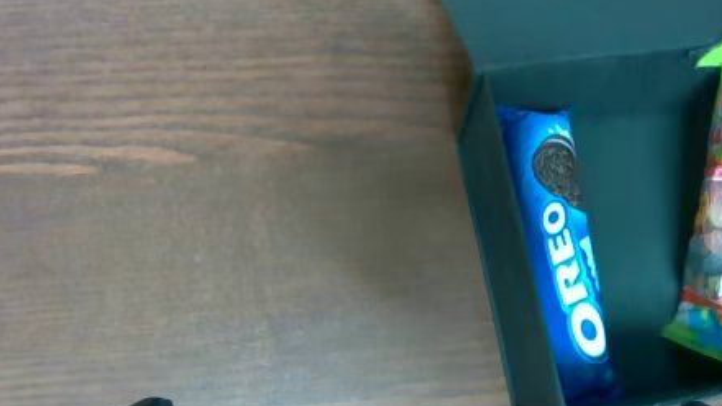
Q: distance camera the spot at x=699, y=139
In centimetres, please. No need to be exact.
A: Looks like 34 cm.
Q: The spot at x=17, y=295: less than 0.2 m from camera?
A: no
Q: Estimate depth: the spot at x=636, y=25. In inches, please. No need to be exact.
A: It's roughly 12 in from the lens.
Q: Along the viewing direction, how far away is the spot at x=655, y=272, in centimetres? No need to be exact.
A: 32 cm, roughly.
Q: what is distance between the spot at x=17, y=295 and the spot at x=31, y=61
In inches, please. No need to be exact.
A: Approximately 6 in.
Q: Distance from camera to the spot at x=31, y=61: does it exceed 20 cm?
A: yes
